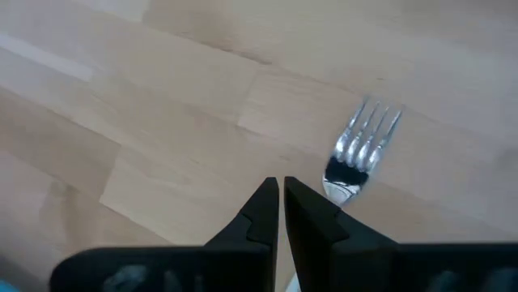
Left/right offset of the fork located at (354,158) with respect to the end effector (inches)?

2.0 inches to the right

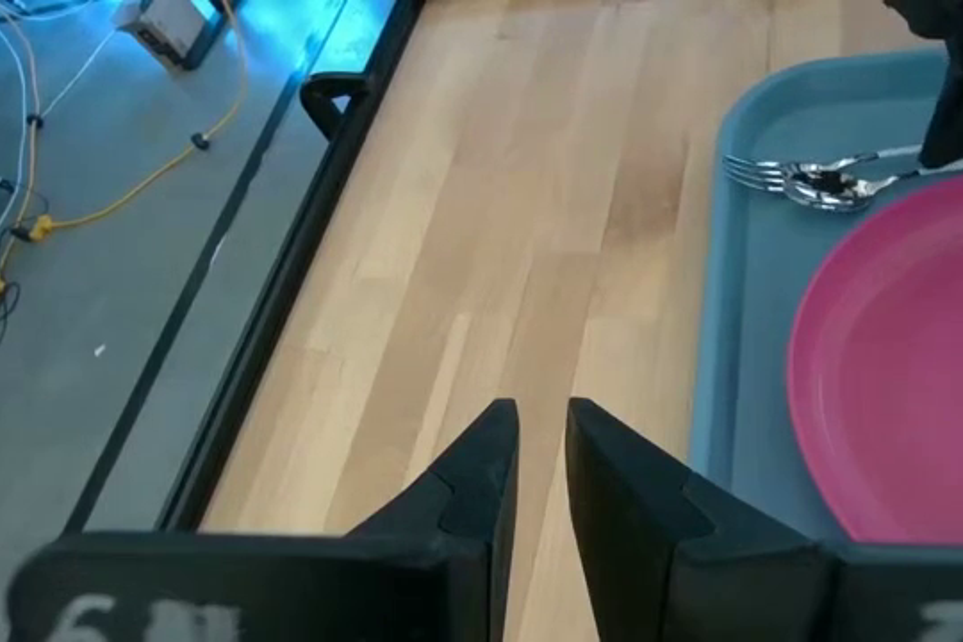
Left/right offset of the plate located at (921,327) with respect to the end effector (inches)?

8.7 inches to the right

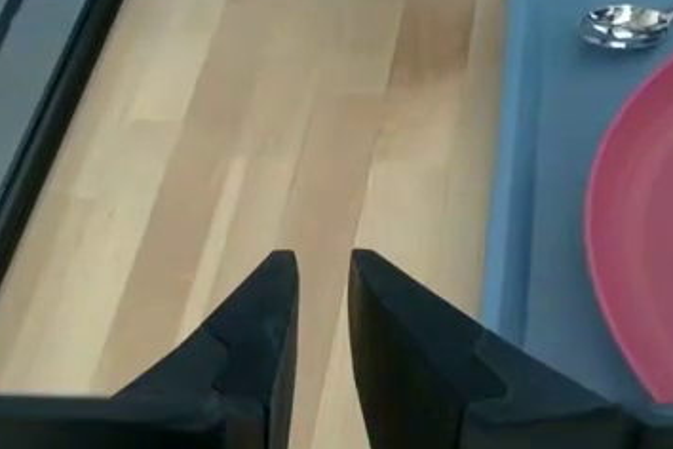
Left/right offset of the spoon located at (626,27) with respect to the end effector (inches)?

7.9 inches to the right

